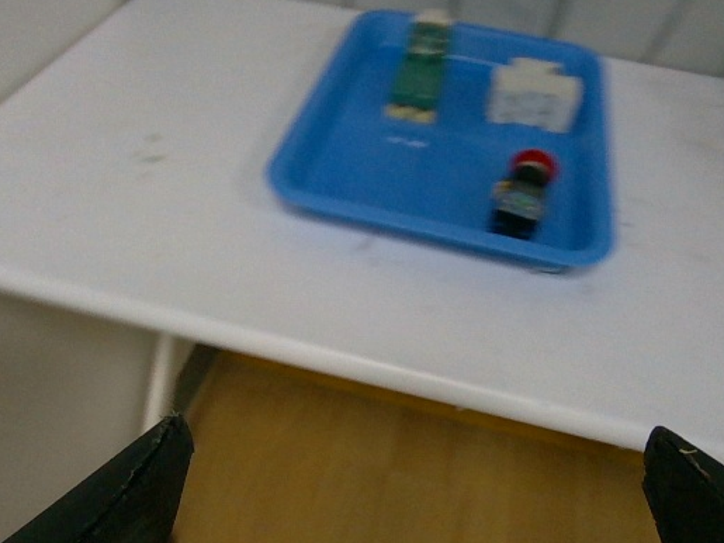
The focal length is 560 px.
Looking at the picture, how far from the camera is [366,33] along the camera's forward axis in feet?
2.03

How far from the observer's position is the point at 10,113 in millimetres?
529

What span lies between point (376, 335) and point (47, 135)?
362 mm

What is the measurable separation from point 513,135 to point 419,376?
29.1cm

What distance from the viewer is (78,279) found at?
0.40 metres

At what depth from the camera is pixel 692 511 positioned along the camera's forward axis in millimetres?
84

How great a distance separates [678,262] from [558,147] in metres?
0.16

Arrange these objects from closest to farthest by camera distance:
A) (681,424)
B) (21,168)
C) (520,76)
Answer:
(681,424)
(21,168)
(520,76)

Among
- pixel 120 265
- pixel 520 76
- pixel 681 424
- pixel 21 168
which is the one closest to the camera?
pixel 681 424

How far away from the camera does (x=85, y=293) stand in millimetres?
393

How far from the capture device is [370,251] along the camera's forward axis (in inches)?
17.11

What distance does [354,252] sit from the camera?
432 mm

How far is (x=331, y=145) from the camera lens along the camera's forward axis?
1.701 feet

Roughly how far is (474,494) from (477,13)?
2.367 feet

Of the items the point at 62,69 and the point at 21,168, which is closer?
the point at 21,168

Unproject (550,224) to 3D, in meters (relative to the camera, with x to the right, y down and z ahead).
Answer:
(0.158, -0.039, 0.475)

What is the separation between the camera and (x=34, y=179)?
469 millimetres

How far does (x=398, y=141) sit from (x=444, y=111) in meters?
0.07

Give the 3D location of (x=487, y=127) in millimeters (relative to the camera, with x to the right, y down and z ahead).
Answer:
(121, -138, 551)

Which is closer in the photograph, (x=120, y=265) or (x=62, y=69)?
(x=120, y=265)

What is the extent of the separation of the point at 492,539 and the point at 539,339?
636 millimetres

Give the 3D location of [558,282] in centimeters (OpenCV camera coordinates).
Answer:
(15.0, 0.8, 42.7)
